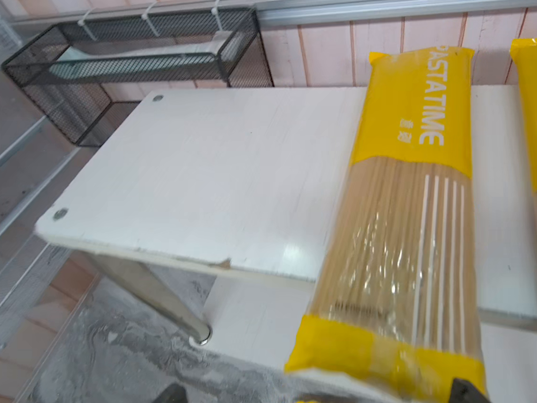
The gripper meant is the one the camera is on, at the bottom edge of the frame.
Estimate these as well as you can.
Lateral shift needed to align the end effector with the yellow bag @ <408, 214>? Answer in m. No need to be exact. right by 0.06
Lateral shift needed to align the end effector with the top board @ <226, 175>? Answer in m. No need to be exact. left by 0.07
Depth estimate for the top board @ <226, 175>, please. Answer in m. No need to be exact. 0.27
